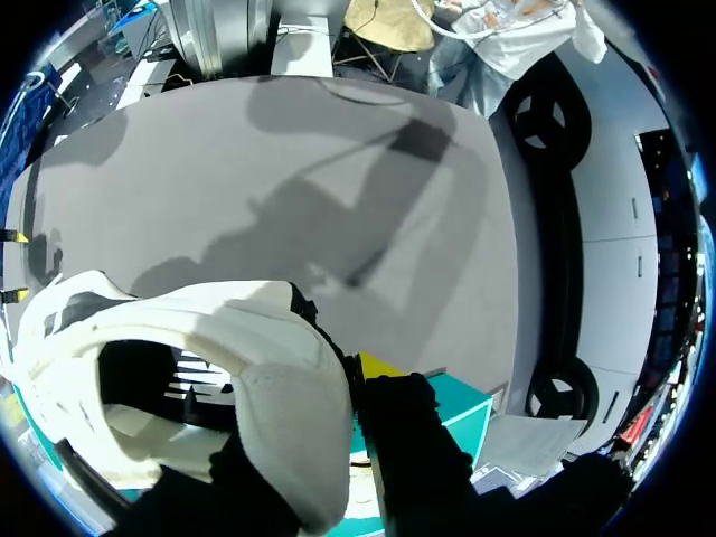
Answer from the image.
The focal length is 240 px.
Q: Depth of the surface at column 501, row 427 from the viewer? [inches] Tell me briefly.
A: The surface at column 501, row 427 appears at a camera distance of 16.7 in.
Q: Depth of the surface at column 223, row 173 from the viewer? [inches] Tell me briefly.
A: The surface at column 223, row 173 appears at a camera distance of 12.5 in.
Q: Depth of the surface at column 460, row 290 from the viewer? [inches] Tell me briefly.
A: The surface at column 460, row 290 appears at a camera distance of 17.4 in.
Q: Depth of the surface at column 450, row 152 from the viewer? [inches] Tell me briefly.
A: The surface at column 450, row 152 appears at a camera distance of 17.6 in.
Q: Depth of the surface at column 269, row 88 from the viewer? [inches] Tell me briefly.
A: The surface at column 269, row 88 appears at a camera distance of 13.3 in.
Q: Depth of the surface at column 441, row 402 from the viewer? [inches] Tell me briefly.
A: The surface at column 441, row 402 appears at a camera distance of 12.6 in.
